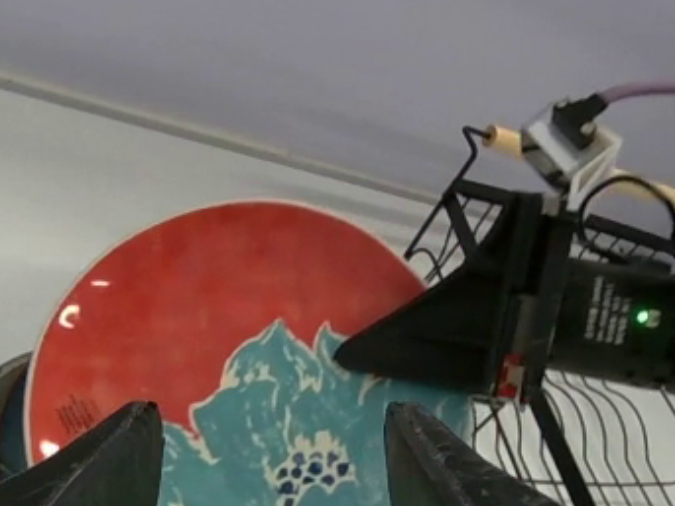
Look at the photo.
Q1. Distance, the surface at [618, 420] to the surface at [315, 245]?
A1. Approx. 511 mm

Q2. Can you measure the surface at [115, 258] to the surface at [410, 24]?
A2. Approx. 487 mm

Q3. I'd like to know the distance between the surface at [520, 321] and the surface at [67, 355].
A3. Approx. 209 mm

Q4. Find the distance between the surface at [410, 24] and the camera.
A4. Approx. 769 mm

